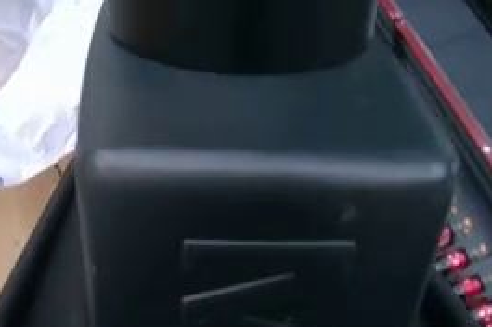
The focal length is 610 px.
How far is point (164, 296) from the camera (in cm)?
6.1
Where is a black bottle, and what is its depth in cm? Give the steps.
Pixel: (266, 162)
Edges: (78, 158), (452, 158)
Size in the image = 452 - 78 = 374 px
Actual size ≈ 3.4 cm
Depth = focal length * actual size / size in the image = 610 * 3.4 / 374 = 5.5 cm
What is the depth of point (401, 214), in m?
0.06
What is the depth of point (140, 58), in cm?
6.6
